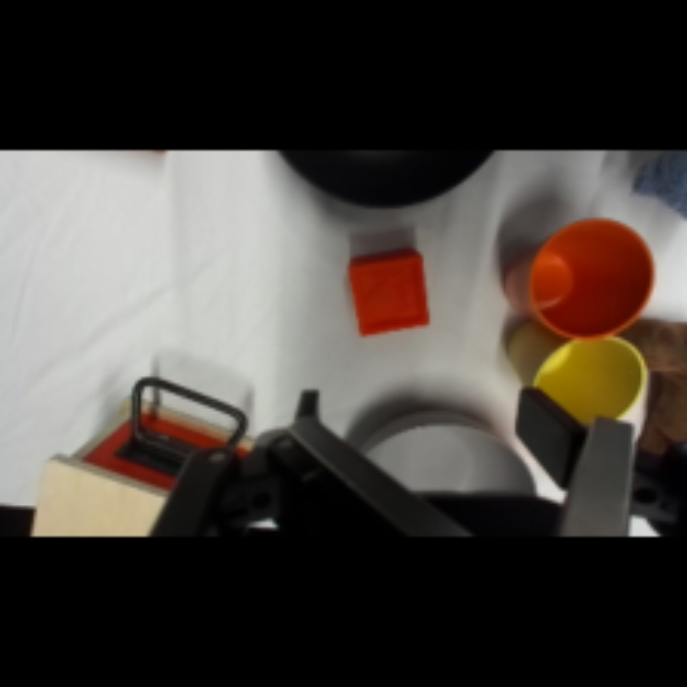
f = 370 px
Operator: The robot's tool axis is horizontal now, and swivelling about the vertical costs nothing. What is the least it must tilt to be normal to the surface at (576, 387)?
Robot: 16 degrees
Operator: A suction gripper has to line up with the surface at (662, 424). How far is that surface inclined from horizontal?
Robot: 82 degrees
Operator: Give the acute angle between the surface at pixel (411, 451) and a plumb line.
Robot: 86 degrees
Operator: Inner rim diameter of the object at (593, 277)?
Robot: 7.7 centimetres
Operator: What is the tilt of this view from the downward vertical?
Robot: 19 degrees
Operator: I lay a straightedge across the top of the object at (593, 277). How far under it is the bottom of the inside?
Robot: 8.2 centimetres
